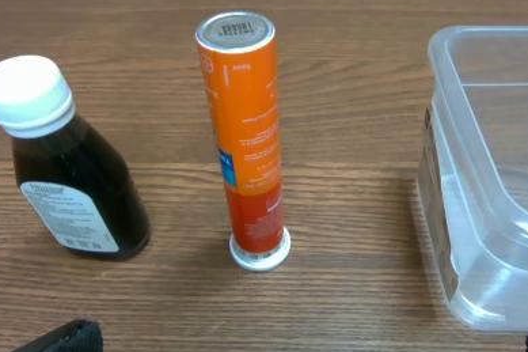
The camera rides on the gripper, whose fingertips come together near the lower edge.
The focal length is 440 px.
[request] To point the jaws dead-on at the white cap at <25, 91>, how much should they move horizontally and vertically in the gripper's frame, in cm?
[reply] left 10.9 centimetres; up 3.3 centimetres
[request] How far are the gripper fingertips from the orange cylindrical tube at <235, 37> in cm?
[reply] 10.3 centimetres
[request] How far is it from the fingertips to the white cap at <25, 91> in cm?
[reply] 14.9 centimetres
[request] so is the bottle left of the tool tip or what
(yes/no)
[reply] yes
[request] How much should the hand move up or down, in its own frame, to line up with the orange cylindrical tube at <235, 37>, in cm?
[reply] up 5.3 centimetres
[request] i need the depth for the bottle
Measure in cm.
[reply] 19.8 centimetres
